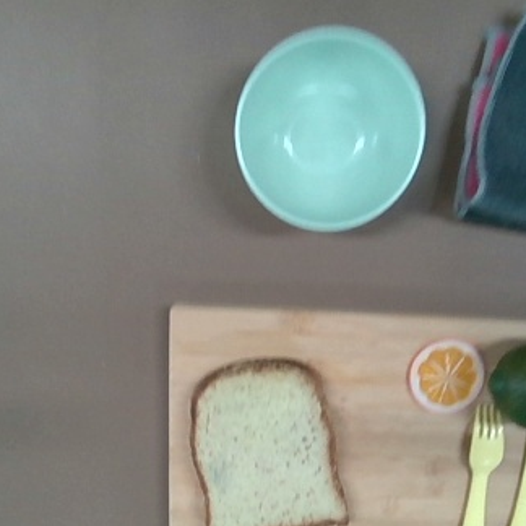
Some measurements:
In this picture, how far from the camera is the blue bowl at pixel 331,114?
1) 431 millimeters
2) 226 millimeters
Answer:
1
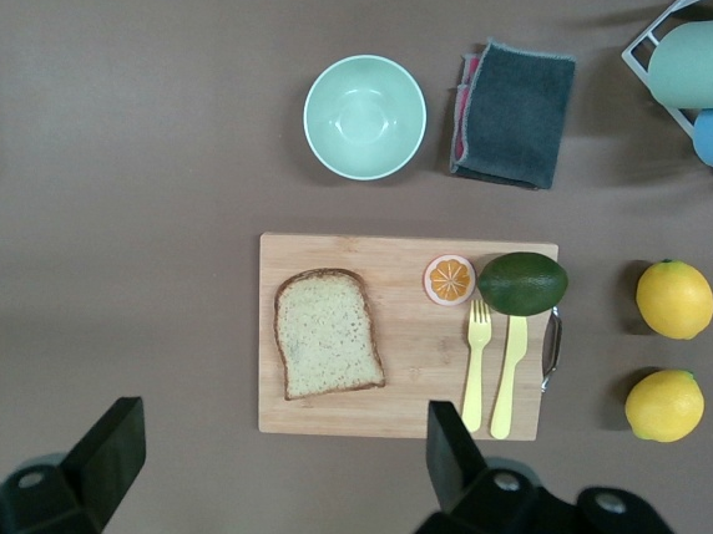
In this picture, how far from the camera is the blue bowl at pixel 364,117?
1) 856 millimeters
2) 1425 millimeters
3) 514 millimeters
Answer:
3
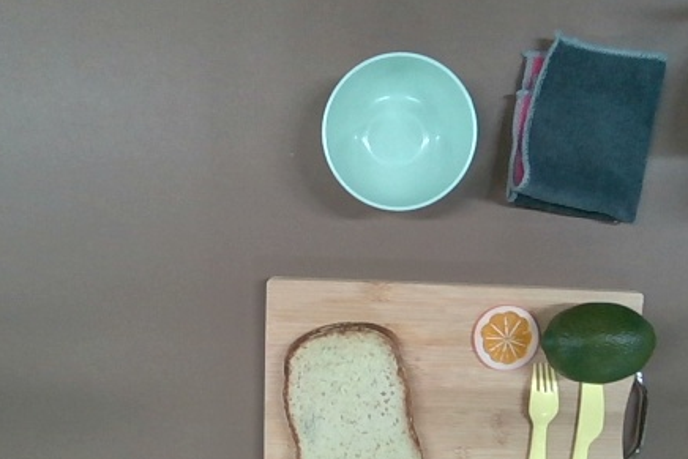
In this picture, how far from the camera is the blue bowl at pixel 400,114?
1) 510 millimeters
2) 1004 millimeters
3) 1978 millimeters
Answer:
1
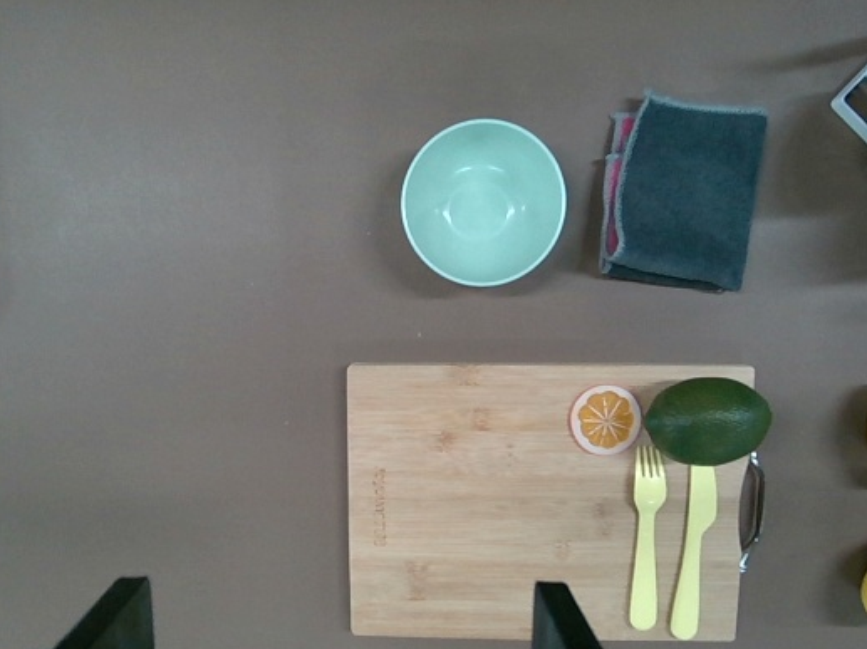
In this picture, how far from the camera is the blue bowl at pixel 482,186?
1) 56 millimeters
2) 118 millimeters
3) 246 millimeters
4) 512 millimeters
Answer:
4
